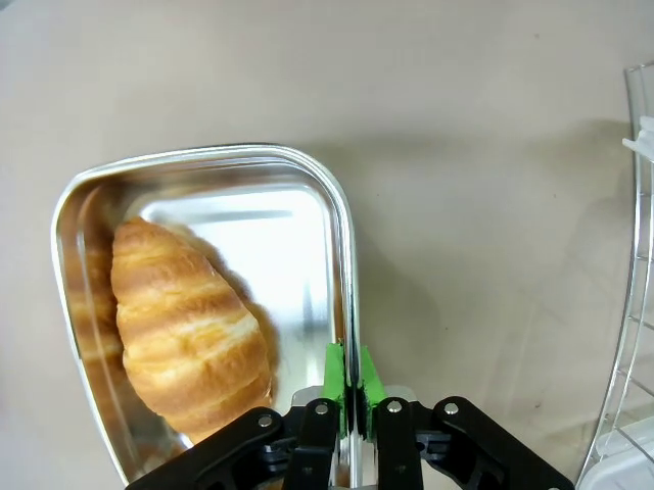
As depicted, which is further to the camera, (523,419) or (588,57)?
(523,419)

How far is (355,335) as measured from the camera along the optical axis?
0.126 metres

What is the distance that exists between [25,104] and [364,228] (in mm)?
233

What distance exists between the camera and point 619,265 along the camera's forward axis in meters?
0.165

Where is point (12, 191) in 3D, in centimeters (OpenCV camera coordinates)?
(-21.1, -4.2, 18.1)

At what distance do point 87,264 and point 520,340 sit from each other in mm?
217

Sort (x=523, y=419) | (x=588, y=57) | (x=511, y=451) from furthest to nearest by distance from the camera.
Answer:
(x=523, y=419)
(x=588, y=57)
(x=511, y=451)

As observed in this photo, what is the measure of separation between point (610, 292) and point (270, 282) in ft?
0.618

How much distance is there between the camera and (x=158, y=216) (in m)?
0.159

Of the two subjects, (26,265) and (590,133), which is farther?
(26,265)

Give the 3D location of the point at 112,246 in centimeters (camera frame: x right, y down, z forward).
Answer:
(-9.9, -0.4, 15.1)

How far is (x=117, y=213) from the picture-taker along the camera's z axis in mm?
155

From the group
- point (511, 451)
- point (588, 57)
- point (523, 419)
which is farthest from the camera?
point (523, 419)

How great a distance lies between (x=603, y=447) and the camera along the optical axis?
18.6 cm

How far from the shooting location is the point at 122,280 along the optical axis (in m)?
0.151

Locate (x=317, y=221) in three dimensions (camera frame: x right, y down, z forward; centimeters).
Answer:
(-0.4, -1.4, 16.0)

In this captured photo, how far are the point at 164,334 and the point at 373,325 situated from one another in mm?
99

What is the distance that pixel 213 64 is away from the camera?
161 mm

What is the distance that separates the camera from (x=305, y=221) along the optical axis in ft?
0.523

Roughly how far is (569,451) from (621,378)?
6.1cm

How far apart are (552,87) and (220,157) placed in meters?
0.164

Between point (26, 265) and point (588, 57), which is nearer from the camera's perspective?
point (588, 57)

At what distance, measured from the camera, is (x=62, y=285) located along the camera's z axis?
0.126 m
